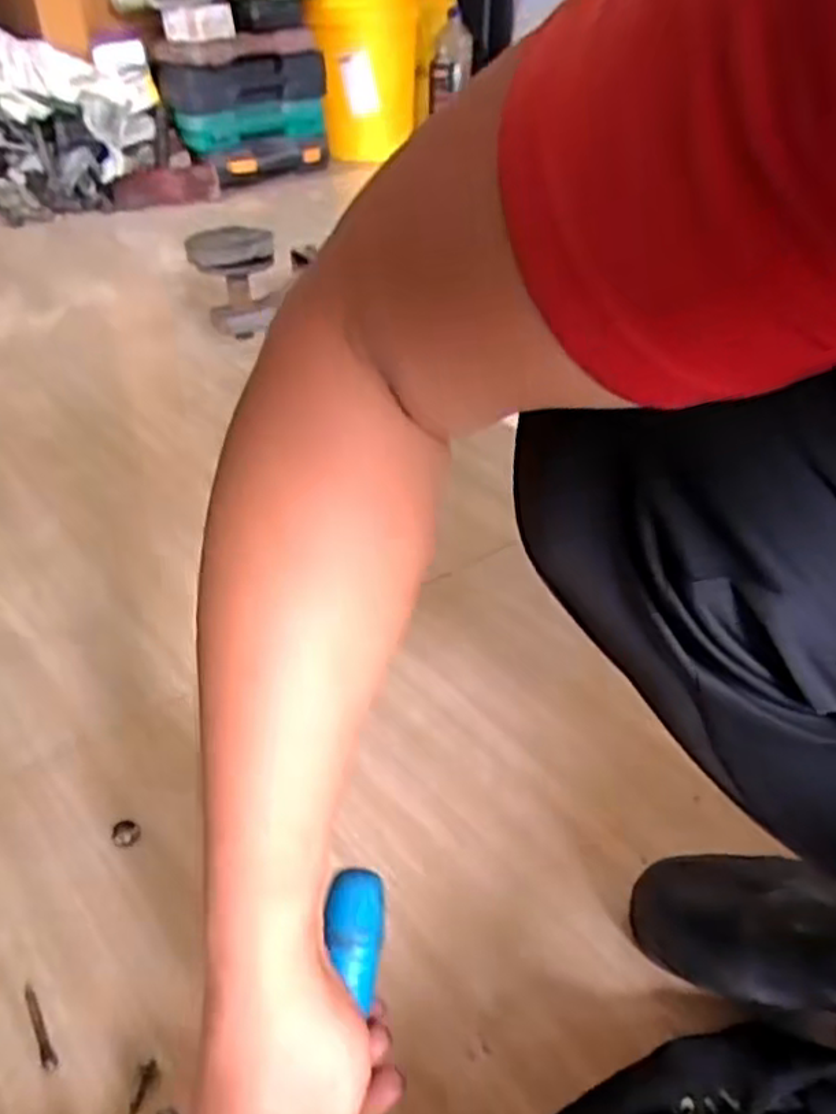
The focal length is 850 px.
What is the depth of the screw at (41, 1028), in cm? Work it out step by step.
Edge pixels: (29, 983), (51, 1071)
True size: about 5.4 cm
Apparent size = sqrt((51 - 29)^2 + (1071 - 983)^2) = 91 px
Distance = focal length * true size / apparent size = 850 * 5.4 / 91 = 50.4 cm
